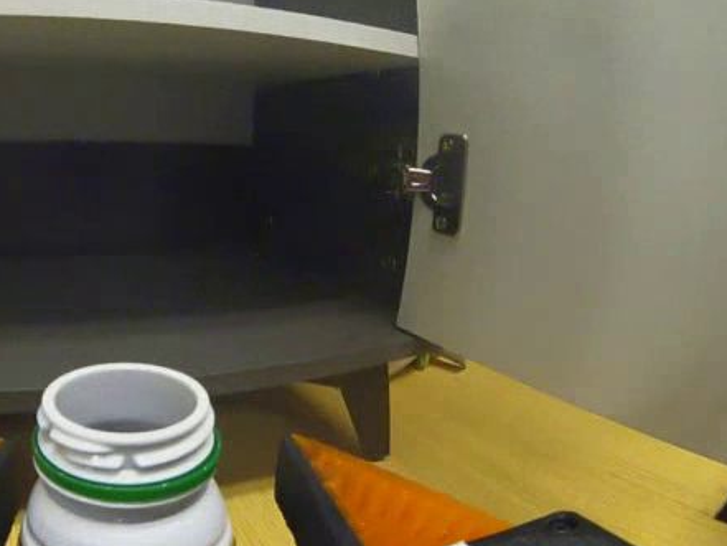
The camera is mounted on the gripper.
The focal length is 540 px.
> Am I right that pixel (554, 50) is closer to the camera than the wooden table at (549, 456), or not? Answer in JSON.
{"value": true}
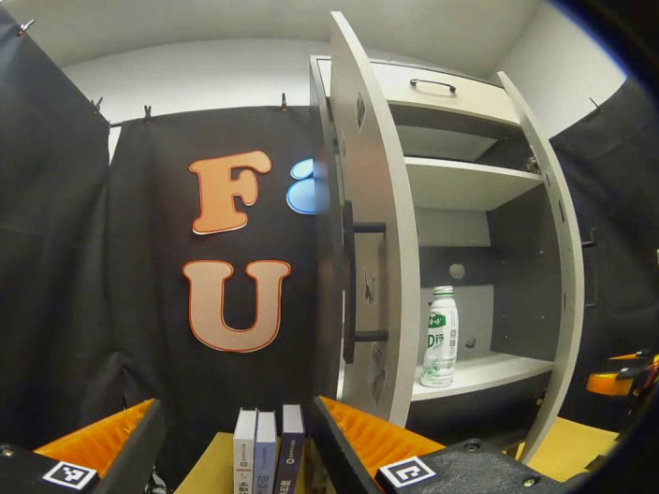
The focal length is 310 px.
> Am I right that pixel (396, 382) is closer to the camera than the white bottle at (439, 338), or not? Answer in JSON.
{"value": true}
